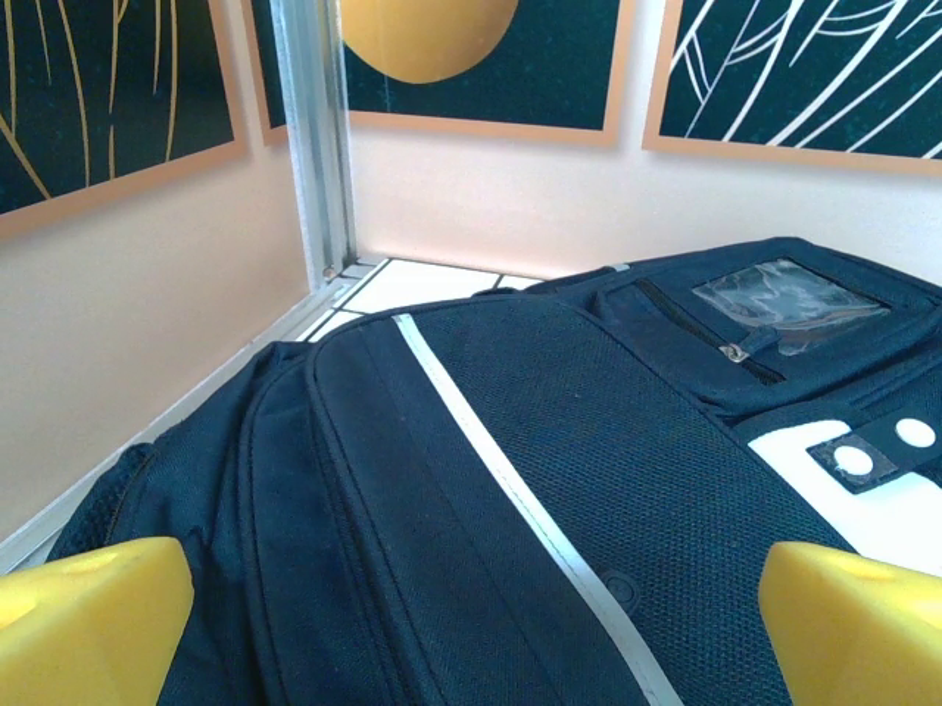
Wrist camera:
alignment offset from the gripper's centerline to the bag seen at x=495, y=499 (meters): right: 0.007, down: 0.059
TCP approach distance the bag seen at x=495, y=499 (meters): 0.086
